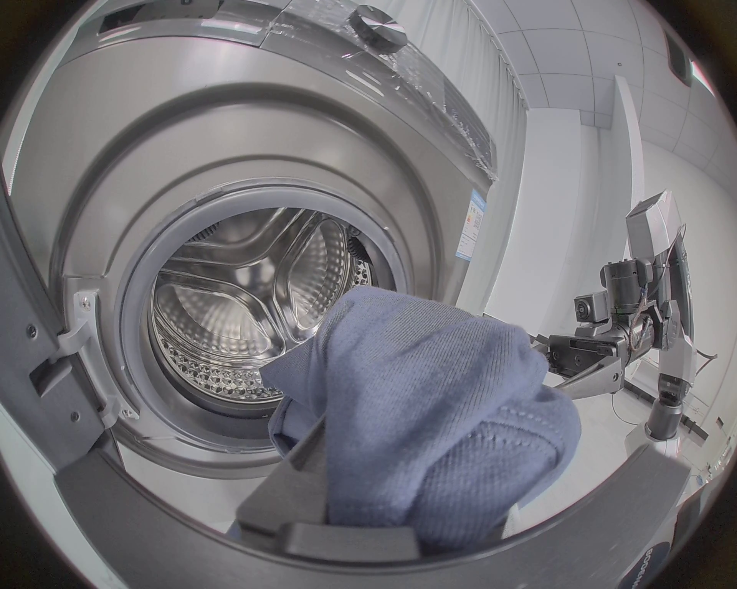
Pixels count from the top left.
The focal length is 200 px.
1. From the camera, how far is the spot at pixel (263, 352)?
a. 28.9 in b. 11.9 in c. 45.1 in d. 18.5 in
d
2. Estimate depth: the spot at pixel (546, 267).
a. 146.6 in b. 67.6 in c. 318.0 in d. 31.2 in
b
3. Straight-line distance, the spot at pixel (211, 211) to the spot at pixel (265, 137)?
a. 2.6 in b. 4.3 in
a
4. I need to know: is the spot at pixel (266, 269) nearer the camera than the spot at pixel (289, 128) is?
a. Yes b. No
b
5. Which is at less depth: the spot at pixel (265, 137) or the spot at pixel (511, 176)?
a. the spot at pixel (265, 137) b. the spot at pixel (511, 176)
a
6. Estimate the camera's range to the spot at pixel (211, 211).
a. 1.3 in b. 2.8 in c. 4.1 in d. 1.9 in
c
